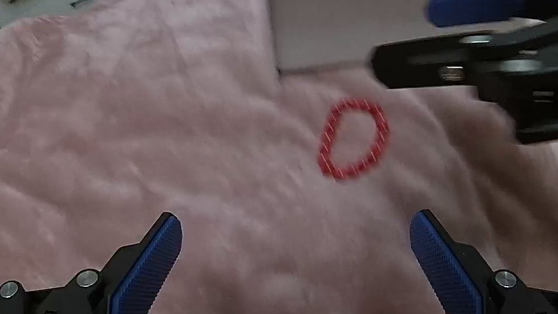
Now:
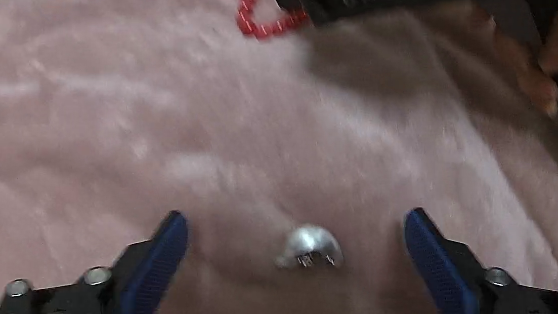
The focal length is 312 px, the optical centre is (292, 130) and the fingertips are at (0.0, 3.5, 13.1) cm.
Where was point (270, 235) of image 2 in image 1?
out of view
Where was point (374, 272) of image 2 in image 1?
out of view
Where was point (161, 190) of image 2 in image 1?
[258, 301]
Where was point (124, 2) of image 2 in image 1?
[216, 126]
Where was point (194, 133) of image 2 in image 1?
[284, 258]
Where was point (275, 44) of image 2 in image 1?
[350, 186]
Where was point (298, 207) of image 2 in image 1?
out of view
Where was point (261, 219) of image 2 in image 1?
out of view
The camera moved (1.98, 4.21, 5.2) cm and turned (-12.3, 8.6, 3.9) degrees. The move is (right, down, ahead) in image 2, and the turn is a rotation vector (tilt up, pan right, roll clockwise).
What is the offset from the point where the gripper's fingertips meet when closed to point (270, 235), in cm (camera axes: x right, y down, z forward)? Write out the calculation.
Same point in image 1: out of view, so can't triangulate
Estimated depth ≈ 13.2 cm
Right of the camera ≈ -1.0 cm
Down from the camera ≈ 4.6 cm
From the fingertips = (right, down, depth) - fingertips = (-1.0, 4.6, 13.2) - (0.0, 3.5, 13.1) = (-1.0, 1.1, 0.1) cm
Would closing now pinch that exact spot? maybe
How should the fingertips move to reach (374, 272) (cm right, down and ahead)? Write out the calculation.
Same point in image 1: out of view, so can't triangulate
Estimated depth ≈ 12.4 cm
Right of the camera ≈ 3.6 cm
Down from the camera ≈ 6.3 cm
From the fingertips = (right, down, depth) - fingertips = (3.6, 6.3, 12.4) - (0.0, 3.5, 13.1) = (3.6, 2.8, -0.7) cm
Would closing now pinch that exact spot? no
